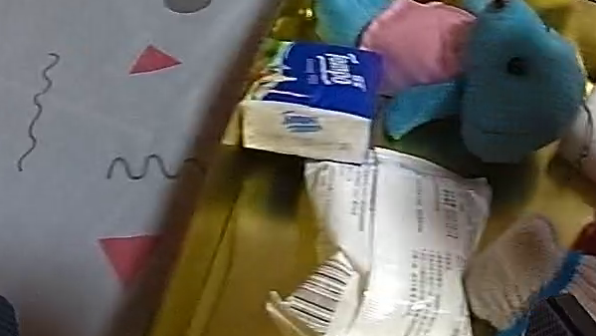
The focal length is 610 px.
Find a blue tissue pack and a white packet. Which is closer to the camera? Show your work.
Blue tissue pack: pixel (322, 81), depth ≈ 26.2 cm
White packet: pixel (395, 264), depth ≈ 20.9 cm
Comparison: 20.9 < 26.2
Closer: white packet
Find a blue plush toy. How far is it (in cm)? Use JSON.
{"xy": [513, 77], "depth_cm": 25.6}
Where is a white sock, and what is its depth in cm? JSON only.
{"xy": [524, 275], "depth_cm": 19.5}
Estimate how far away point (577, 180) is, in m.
0.283
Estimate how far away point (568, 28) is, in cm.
33.1
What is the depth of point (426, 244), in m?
0.218
